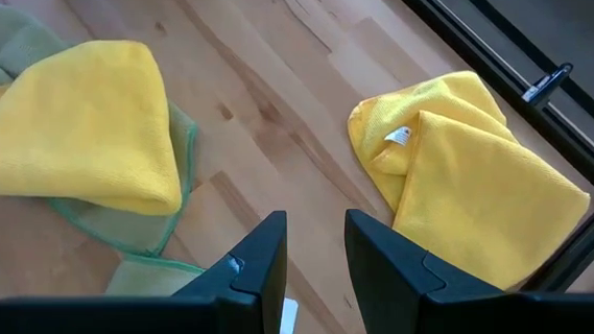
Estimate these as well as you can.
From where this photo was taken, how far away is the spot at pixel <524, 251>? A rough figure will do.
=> approx. 13 inches
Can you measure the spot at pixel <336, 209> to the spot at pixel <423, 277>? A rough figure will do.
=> approx. 11 inches
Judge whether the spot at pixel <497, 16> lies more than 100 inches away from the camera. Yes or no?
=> no
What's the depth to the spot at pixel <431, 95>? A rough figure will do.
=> approx. 14 inches
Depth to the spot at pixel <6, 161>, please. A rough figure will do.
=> approx. 11 inches
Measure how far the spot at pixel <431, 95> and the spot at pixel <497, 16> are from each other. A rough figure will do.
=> approx. 63 inches
